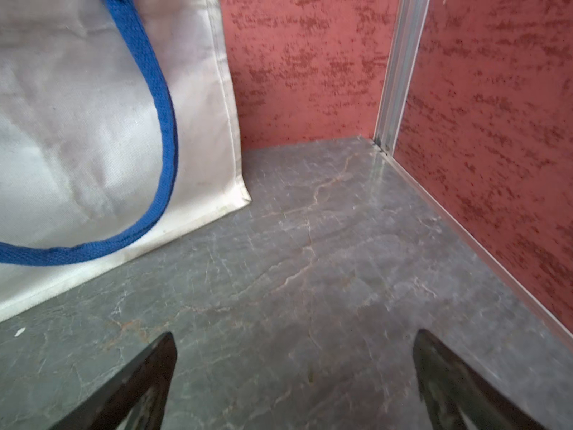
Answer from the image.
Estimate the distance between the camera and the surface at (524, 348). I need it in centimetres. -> 18.9 centimetres
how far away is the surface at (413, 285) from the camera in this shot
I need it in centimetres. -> 23.3 centimetres
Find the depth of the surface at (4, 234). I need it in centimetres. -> 18.9 centimetres
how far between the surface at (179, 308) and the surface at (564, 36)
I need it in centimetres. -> 42.4 centimetres
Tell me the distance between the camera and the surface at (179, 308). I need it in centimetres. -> 22.6 centimetres
